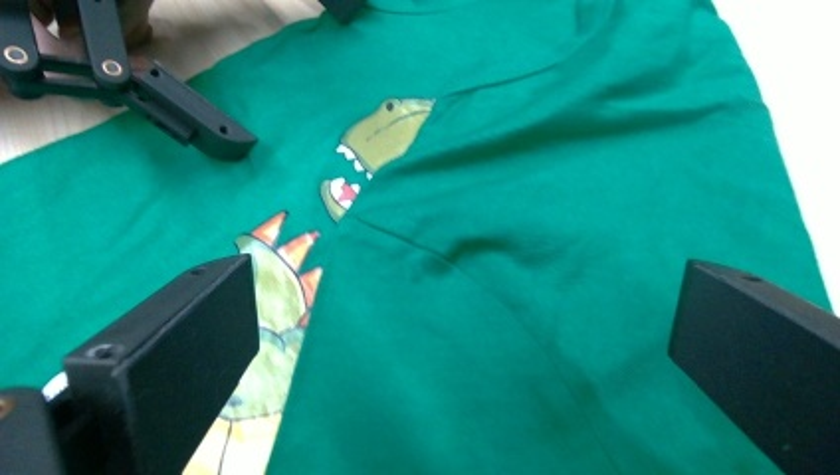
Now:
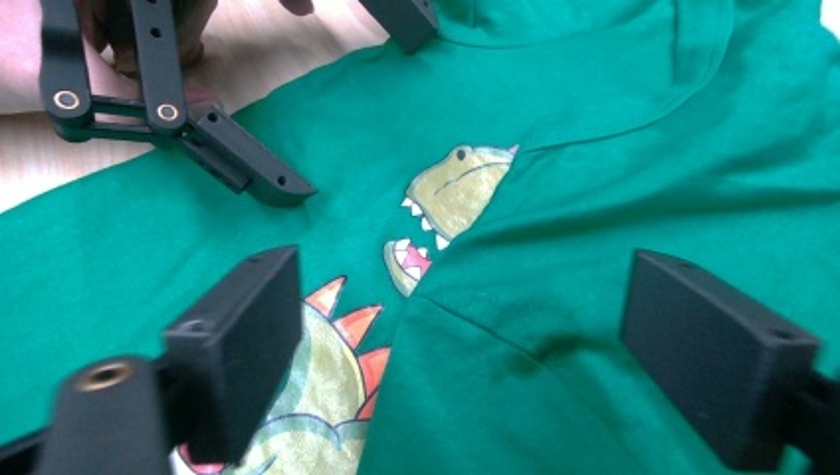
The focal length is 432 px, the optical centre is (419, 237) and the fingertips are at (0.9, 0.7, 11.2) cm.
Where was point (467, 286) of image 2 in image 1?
[390, 206]
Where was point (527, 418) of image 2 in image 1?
[442, 308]
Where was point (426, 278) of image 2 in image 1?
[356, 202]
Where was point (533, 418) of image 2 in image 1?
[447, 308]
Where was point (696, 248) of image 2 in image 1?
[587, 165]
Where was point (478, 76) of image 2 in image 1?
[405, 39]
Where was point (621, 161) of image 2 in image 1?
[524, 98]
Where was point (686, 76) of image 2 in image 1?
[585, 27]
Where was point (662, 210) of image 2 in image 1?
[558, 136]
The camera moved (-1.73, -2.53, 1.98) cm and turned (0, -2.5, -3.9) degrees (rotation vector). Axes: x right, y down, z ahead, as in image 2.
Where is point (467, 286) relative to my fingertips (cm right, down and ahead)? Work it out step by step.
Match in image 1: (390, 206)
Lens distortion: small
With the camera's turn undone = (390, 206) rotated by (0, 2.5, 3.9) degrees = (411, 205)
Parallax in y = 205 - 286 = -81 px
Pixels from centre = 205 - 237 = -32 px
Depth = (focal length * move down - pixels from centre * move ahead) / parallax = (432 * (-2.53) - (-32) * 1.98) / (-81) = (-1092.96 - (-63.36)) / (-81) = -1029.6 / (-81) = 12.7 cm
Right of the camera = (x - centre x) * depth / focal length = (467 - 419) * 12.7 / 432 = 1.4 cm
Down from the camera = (y - centre y) * depth / focal length = (286 - 237) * 12.7 / 432 = 1.4 cm
From the fingertips = (right, down, depth) - fingertips = (1.4, 1.4, 12.7) - (0.9, 0.7, 11.2) = (0.5, 0.7, 1.5) cm
Between the fingers? maybe
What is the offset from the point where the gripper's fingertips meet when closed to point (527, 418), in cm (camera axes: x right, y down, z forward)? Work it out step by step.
Match in image 1: (442, 308)
Lens distortion: small
With the camera's turn undone = (442, 308) rotated by (0, 2.5, 3.9) degrees = (456, 310)
Parallax in y = 310 - 418 = -108 px
Pixels from centre = 310 - 237 = 73 px
Depth = (focal length * move down - pixels from centre * move ahead) / parallax = (432 * (-2.53) - 73 * 1.98) / (-108) = (-1092.96 - 144.54) / (-108) = -1237.5 / (-108) = 11.5 cm
Right of the camera = (x - centre x) * depth / focal length = (527 - 419) * 11.5 / 432 = 2.9 cm
Down from the camera = (y - centre y) * depth / focal length = (418 - 237) * 11.5 / 432 = 4.8 cm
From the fingertips = (right, down, depth) - fingertips = (2.9, 4.8, 11.5) - (0.9, 0.7, 11.2) = (2.0, 4.1, 0.3) cm
Between the fingers? no
